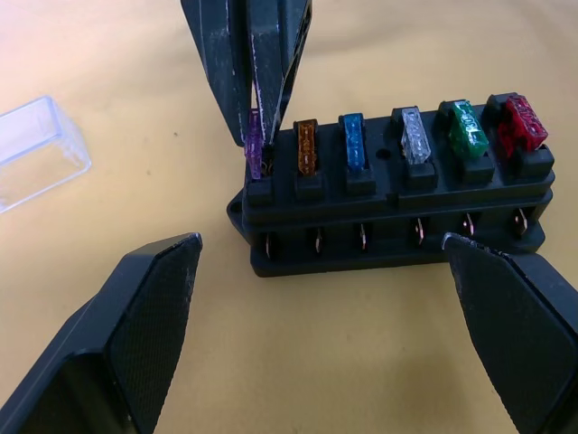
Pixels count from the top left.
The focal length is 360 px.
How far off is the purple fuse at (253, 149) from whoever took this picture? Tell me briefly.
The range from the camera to the purple fuse at (253, 149) is 9.7cm.
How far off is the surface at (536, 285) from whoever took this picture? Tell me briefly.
The range from the camera to the surface at (536, 285) is 6.6cm.
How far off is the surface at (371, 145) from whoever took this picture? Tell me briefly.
The range from the camera to the surface at (371, 145) is 11.3cm.
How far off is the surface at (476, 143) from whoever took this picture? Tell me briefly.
The range from the camera to the surface at (476, 143) is 9.7cm.
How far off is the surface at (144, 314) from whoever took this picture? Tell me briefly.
The range from the camera to the surface at (144, 314) is 6.6cm.
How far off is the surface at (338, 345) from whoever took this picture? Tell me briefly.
The range from the camera to the surface at (338, 345) is 10.6cm.
